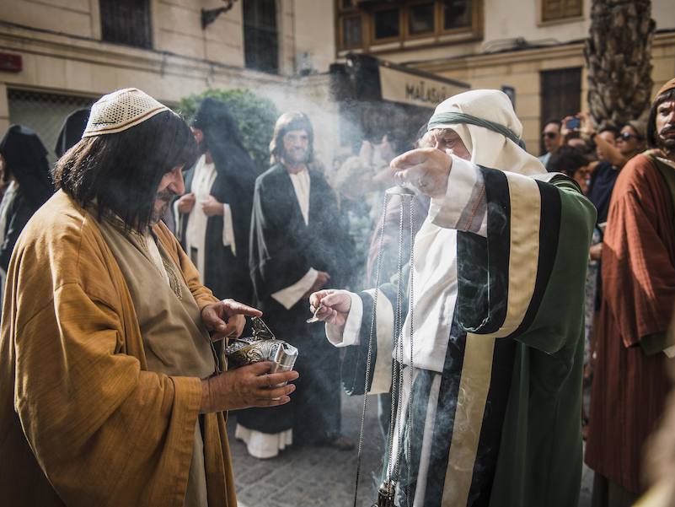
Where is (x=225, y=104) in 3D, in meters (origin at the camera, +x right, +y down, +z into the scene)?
(-1.01, -1.34, 4.65)

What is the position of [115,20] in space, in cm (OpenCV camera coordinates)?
(-207, -216, 482)

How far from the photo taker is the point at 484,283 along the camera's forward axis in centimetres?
159

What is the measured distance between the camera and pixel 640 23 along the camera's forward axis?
218 inches

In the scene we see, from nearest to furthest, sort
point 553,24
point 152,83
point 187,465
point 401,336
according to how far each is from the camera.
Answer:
point 187,465 < point 401,336 < point 152,83 < point 553,24

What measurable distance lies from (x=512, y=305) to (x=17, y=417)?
1.46m

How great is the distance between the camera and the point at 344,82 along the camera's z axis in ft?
22.5

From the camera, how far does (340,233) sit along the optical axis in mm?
4238

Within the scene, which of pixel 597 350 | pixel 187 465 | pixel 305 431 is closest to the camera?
pixel 187 465

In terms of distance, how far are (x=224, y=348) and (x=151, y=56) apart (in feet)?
16.6

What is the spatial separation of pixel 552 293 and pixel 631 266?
1.34 meters

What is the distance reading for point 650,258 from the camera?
2535 mm

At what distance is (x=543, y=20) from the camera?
38.9ft

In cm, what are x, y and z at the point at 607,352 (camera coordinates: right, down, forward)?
(147, 54, 282)

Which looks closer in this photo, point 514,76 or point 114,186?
point 114,186

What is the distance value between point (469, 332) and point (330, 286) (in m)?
2.32

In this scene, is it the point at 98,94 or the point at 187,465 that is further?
the point at 98,94

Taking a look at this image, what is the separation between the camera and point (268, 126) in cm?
739

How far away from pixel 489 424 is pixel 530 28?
12454 mm

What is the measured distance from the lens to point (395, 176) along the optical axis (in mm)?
1486

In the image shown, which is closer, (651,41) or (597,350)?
(597,350)

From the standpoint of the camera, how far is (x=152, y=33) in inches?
212

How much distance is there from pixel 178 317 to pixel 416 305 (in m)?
0.89
